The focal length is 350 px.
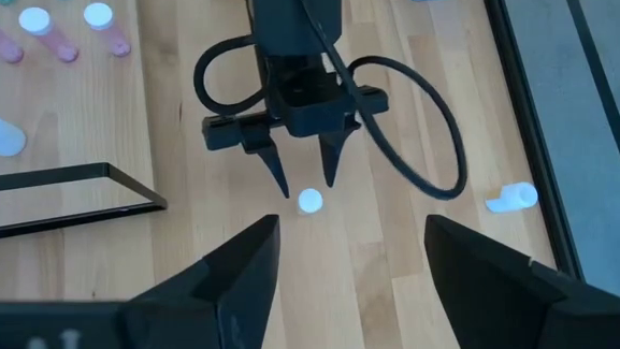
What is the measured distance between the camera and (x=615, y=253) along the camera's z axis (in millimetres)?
1406

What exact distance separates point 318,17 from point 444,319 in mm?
391

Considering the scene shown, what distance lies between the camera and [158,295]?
0.199 feet

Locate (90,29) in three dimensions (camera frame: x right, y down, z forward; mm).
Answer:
(-258, -171, 407)

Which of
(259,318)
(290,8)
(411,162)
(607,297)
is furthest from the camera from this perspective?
(411,162)

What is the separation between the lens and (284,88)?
0.926 ft

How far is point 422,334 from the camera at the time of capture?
1.406 ft

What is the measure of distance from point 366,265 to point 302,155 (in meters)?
0.164

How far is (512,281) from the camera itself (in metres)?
0.065

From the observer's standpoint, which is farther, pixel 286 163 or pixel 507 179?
pixel 507 179

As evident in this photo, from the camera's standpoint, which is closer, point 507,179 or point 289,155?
point 289,155

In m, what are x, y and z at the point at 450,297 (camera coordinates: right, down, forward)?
(0.036, 0.032, 0.088)

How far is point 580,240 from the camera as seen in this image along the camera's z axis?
4.582 feet

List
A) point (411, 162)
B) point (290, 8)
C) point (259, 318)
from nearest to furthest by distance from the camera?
point (259, 318) < point (290, 8) < point (411, 162)

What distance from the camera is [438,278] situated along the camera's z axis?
0.310ft

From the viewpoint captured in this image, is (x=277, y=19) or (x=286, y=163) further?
(x=286, y=163)

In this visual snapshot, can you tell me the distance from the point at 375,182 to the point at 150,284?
0.302 meters

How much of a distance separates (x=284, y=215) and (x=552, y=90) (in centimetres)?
163.2

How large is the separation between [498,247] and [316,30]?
0.632 ft

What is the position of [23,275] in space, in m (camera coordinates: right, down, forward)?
(-0.315, 0.111, 0.380)

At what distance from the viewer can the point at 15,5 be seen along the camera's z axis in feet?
1.309

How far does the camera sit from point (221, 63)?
0.471 metres

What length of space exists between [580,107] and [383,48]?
4.994 feet
